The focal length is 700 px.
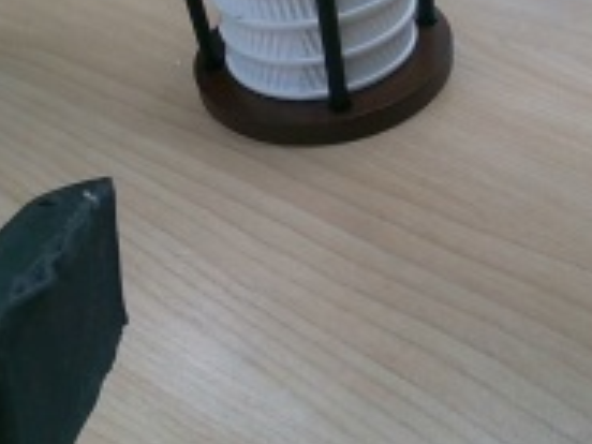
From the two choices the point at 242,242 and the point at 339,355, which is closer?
the point at 339,355

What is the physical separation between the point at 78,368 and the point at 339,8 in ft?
0.57

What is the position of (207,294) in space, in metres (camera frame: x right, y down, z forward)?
(-0.027, 0.022, 0.220)

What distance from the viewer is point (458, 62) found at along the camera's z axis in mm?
283

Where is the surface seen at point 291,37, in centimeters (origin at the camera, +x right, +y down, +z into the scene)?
(-0.2, -6.3, 23.5)

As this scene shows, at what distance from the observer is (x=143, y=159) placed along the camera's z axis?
0.27m

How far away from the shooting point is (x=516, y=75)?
27.2 centimetres

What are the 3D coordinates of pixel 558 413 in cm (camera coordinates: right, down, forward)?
(6.5, 4.7, 17.6)

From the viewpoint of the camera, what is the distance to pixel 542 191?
0.748ft

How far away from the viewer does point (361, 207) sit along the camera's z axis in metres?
0.23

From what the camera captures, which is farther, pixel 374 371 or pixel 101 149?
pixel 101 149

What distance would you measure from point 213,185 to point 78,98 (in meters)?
0.10

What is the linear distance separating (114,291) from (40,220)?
0.050 feet

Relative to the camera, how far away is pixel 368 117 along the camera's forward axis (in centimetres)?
24.7

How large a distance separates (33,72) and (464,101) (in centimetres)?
20.2

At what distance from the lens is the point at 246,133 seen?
26.3 cm

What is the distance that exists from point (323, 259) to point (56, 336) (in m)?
0.15

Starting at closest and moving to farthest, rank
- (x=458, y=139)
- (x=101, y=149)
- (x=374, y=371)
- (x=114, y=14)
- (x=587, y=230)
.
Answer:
(x=374, y=371)
(x=587, y=230)
(x=458, y=139)
(x=101, y=149)
(x=114, y=14)

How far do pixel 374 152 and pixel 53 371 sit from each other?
188mm

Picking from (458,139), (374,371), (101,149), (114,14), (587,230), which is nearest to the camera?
(374,371)

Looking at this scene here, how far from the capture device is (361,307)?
0.21 m

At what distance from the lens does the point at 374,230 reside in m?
0.23
